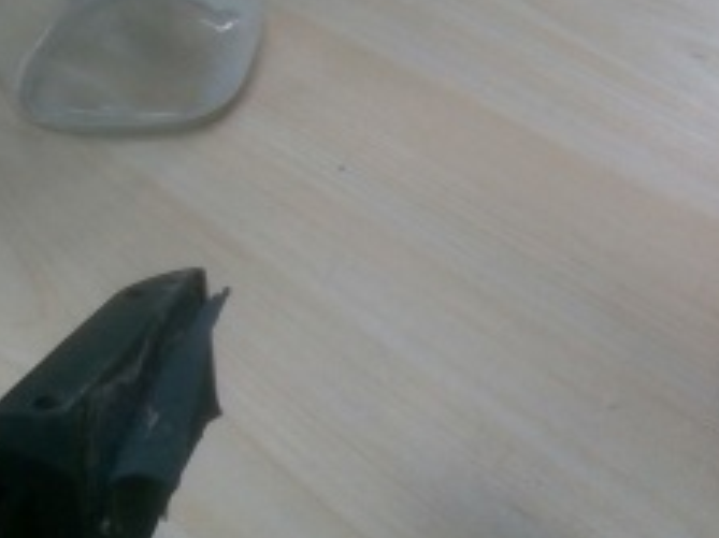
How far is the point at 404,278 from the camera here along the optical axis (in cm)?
17.7

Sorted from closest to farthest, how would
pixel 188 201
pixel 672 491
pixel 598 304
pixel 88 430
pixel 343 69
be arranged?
1. pixel 88 430
2. pixel 672 491
3. pixel 598 304
4. pixel 188 201
5. pixel 343 69

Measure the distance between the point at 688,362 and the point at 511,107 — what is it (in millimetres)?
92

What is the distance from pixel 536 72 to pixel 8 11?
0.156 metres

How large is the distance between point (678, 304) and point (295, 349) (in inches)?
3.70

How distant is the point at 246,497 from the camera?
0.149m

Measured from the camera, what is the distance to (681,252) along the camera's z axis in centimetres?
17.5

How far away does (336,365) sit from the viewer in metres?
0.165

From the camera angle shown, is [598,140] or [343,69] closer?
[598,140]

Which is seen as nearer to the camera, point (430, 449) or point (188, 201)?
point (430, 449)

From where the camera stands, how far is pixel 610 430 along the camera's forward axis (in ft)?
0.495

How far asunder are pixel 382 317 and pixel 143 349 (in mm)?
96

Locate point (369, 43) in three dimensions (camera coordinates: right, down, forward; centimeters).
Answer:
(0.4, -7.4, 23.0)

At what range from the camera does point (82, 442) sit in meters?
0.066

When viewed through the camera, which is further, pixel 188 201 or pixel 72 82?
pixel 72 82

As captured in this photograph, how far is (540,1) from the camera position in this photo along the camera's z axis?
23.7 centimetres

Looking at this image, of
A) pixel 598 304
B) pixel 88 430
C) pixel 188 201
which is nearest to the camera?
pixel 88 430

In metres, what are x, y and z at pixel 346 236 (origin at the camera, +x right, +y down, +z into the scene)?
(-0.003, -0.009, 0.186)

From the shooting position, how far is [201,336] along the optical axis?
93mm

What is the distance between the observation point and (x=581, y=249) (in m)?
0.178

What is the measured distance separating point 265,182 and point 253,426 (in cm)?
7.2

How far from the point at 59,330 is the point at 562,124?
0.148 metres

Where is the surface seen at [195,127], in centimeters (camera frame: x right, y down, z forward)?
(-4.9, -4.3, 21.2)
